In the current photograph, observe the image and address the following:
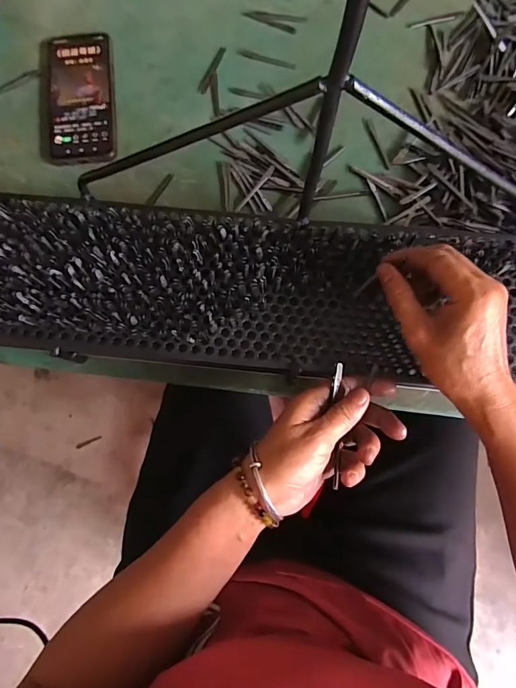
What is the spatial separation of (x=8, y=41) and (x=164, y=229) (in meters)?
0.36

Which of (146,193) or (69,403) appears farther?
(69,403)

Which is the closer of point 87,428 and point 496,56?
point 496,56

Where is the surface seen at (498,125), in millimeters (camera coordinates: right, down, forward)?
(267, -243, 435)

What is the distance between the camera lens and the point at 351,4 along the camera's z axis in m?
0.17

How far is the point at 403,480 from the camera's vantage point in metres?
0.42

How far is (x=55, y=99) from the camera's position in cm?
45.3

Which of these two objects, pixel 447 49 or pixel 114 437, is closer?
pixel 447 49

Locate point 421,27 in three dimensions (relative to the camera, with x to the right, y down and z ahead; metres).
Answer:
(0.196, -0.380, 0.470)

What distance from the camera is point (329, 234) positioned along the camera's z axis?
35.0 cm

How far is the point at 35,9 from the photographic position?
0.48 meters

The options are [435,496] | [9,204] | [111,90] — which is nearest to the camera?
[9,204]

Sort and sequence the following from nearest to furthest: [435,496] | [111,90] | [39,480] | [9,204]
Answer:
[9,204] < [435,496] < [111,90] < [39,480]

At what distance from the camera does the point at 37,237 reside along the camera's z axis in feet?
1.15

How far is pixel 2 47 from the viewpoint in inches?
18.39

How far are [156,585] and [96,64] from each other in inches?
21.64

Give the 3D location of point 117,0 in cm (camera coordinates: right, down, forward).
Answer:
(-17.3, -42.3, 48.3)

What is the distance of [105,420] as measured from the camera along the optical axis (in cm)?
102.8

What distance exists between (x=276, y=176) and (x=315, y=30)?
0.20m

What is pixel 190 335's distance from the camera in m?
0.34

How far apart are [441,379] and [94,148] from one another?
438mm

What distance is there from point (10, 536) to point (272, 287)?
1.01 meters

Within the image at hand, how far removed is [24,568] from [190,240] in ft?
3.41
